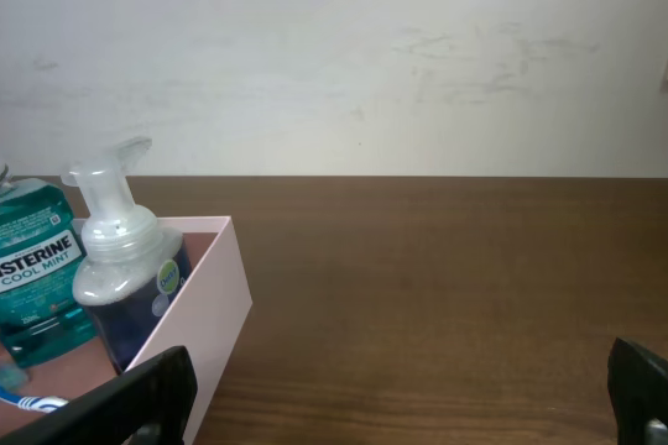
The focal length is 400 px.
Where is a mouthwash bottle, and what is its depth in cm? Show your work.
Location: (45, 326)
Edges: (25, 179), (48, 360)
Span in the image = √((48 - 25)² + (360 - 179)²) = 182 px
Real span ≈ 14.5 cm
Distance = focal length · real span / span in the image = 400 · 14.5 / 182 = 31.9 cm
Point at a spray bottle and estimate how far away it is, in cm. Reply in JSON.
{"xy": [132, 273], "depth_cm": 24.8}
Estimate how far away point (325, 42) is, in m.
0.546
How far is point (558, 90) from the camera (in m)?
0.554
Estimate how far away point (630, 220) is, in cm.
49.4
